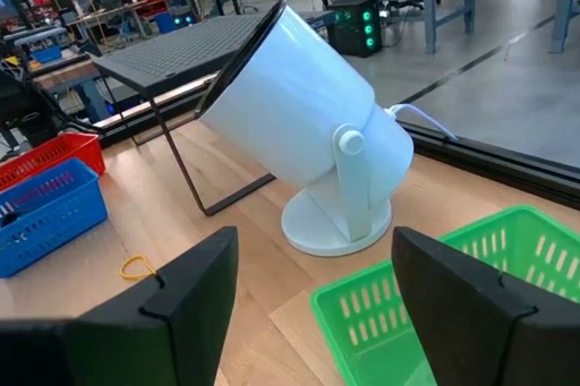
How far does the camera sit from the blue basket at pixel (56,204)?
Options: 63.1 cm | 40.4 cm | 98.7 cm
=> 40.4 cm
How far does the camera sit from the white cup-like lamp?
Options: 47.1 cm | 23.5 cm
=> 23.5 cm
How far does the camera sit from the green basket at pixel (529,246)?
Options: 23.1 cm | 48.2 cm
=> 23.1 cm
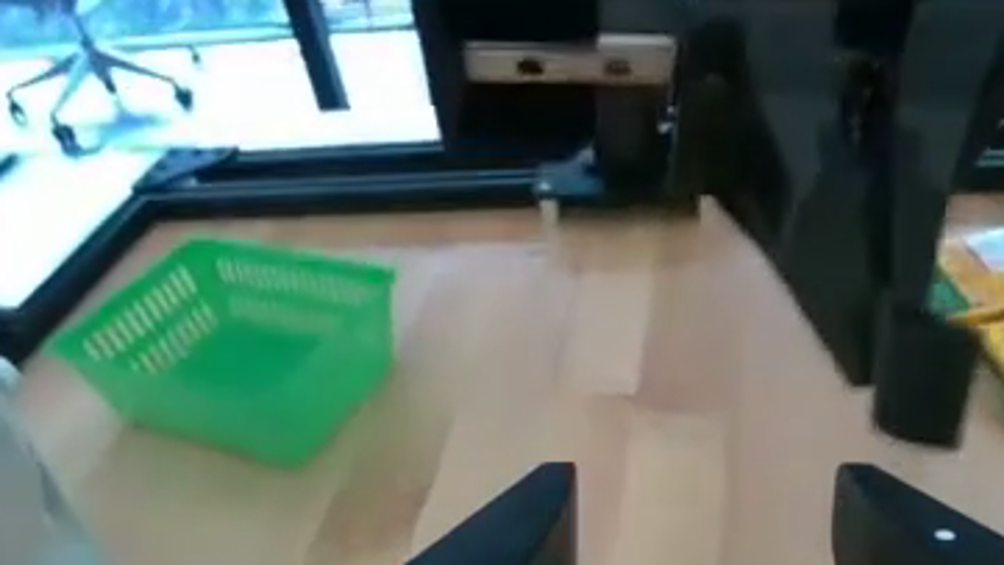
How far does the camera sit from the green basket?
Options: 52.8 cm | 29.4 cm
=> 52.8 cm
